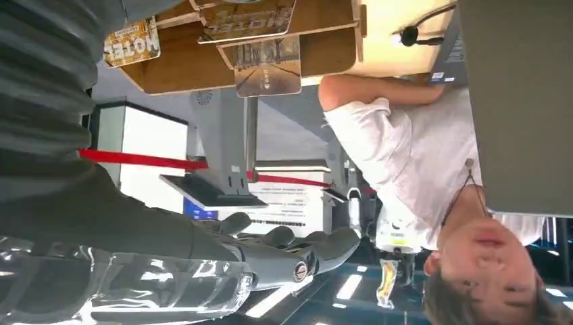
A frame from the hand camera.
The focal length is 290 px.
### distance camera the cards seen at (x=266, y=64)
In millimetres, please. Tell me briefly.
It's 216 mm away.

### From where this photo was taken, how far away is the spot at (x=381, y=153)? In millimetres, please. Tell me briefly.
Roughly 550 mm.

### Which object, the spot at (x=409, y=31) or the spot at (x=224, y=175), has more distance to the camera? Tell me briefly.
The spot at (x=224, y=175) is the farther one.

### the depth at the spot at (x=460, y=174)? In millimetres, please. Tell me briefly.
Depth: 561 mm.

